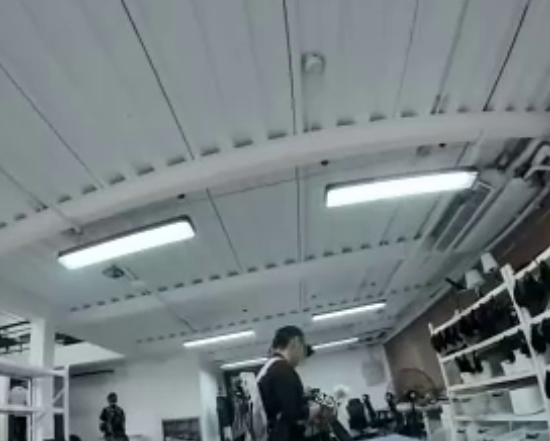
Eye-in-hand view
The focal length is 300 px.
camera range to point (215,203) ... 8.5 feet
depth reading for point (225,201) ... 8.5 feet
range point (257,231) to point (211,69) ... 5.5 feet
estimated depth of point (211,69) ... 5.5 feet
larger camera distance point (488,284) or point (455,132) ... point (488,284)
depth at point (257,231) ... 10.0 feet
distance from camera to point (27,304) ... 9.4 feet
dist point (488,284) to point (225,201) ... 9.9 feet
